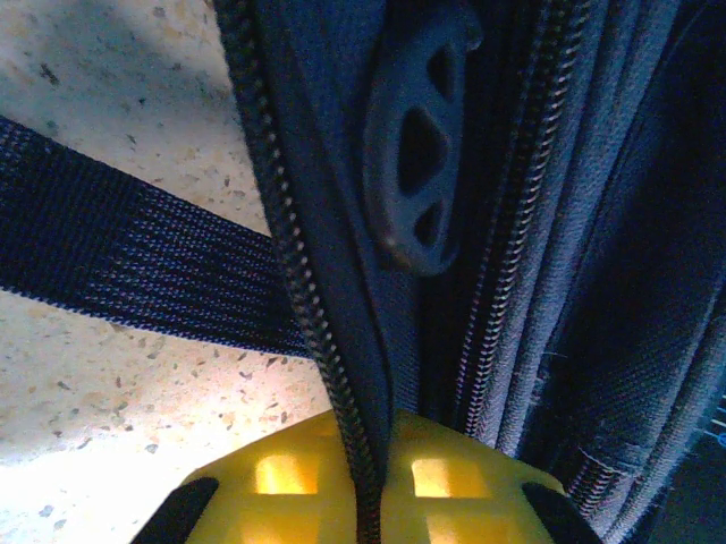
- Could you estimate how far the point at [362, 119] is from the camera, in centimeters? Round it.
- 6 centimeters
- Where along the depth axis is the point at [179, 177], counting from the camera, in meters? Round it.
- 0.08 meters
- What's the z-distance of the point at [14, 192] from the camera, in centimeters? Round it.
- 7 centimeters
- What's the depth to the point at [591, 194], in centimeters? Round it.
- 10 centimeters
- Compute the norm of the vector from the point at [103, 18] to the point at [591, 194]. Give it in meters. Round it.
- 0.10 meters
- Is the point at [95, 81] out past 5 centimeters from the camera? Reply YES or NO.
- YES
